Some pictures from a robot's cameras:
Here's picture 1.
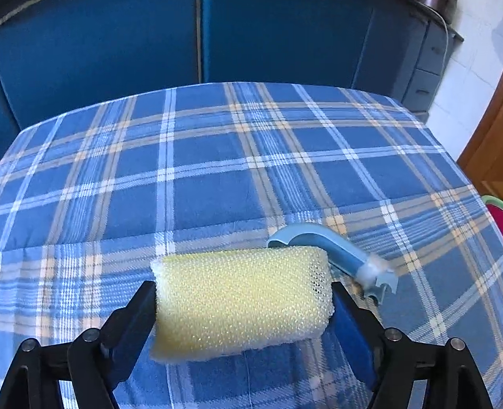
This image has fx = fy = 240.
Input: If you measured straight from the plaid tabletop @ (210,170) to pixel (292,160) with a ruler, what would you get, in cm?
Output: About 6.3 cm.
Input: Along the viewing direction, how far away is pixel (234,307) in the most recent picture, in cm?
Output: About 9.6 cm.
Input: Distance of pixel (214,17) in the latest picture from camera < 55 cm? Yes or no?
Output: Yes.
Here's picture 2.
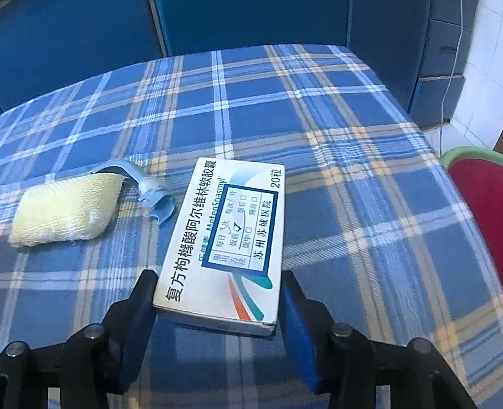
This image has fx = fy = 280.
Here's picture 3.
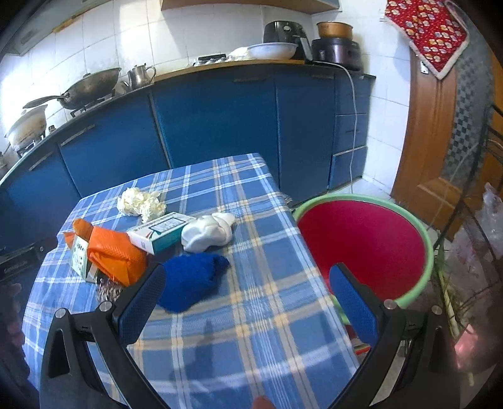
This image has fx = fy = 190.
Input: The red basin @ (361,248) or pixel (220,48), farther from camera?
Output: Pixel (220,48).
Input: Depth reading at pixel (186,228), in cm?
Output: About 21.4 cm.
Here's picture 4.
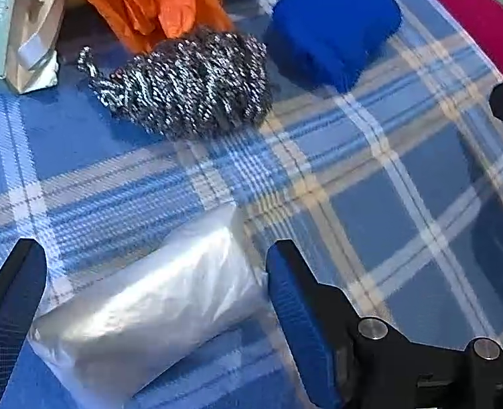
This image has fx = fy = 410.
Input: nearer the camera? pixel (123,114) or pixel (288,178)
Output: Pixel (123,114).
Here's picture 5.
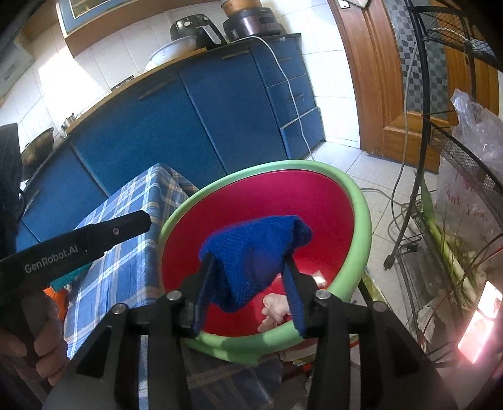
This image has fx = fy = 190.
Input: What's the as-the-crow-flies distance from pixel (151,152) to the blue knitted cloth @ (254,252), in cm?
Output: About 68.0 cm.
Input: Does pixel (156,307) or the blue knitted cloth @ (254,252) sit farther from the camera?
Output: The blue knitted cloth @ (254,252).
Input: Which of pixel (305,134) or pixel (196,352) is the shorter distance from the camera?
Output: Pixel (196,352).
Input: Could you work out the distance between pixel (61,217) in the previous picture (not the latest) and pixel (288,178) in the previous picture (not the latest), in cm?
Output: About 9.1 cm.
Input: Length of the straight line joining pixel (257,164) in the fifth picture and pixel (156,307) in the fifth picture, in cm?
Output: About 95.4 cm.
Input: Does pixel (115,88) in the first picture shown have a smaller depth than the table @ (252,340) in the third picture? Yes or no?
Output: No.
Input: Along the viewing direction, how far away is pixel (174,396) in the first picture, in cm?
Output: About 8.3 cm.
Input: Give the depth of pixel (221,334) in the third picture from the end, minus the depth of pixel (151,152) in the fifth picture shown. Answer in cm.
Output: -47.6 cm.
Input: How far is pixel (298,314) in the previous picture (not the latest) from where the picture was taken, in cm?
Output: About 9.6 cm.
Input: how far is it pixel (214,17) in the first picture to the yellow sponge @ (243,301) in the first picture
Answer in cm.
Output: About 46.3 cm.
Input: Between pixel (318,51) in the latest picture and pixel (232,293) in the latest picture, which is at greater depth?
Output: Pixel (318,51) in the latest picture.
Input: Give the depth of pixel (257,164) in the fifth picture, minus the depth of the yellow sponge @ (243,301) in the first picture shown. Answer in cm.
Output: 88.0 cm.
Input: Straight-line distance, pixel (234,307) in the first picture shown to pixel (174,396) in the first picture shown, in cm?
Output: About 5.4 cm.
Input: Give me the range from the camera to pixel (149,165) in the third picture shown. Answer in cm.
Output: About 61.4 cm.
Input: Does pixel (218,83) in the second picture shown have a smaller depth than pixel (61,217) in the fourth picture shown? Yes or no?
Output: No.
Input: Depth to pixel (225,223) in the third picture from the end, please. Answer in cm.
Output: About 24.1 cm.
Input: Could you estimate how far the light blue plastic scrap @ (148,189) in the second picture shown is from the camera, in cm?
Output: About 15.3 cm.
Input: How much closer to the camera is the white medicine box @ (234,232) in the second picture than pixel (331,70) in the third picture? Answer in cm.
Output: 58.8 cm.
